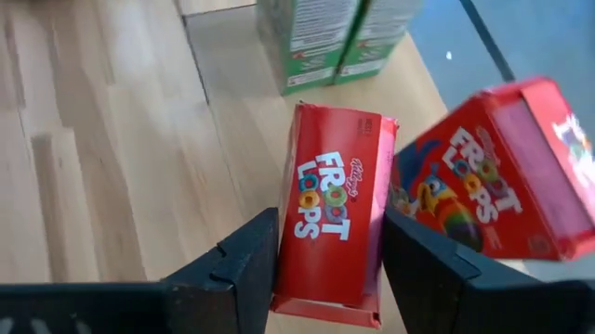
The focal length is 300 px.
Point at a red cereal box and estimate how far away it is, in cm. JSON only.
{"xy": [341, 138], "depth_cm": 10.3}
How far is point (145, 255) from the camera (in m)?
0.331
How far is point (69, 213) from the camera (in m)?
0.331
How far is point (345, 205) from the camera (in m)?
0.097
